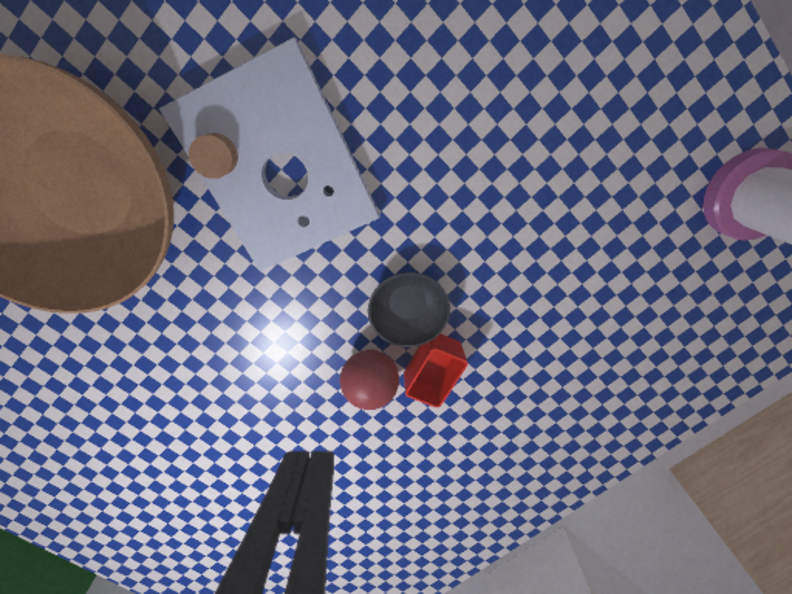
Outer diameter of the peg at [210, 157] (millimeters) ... 38
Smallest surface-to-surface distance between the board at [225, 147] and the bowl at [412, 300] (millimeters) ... 59
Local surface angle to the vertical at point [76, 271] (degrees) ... 54
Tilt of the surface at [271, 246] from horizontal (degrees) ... 0
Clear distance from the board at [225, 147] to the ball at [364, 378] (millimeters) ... 127
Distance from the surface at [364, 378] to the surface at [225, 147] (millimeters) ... 259
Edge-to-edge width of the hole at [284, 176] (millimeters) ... 44
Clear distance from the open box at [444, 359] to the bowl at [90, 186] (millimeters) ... 276
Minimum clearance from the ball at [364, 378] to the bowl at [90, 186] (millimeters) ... 209
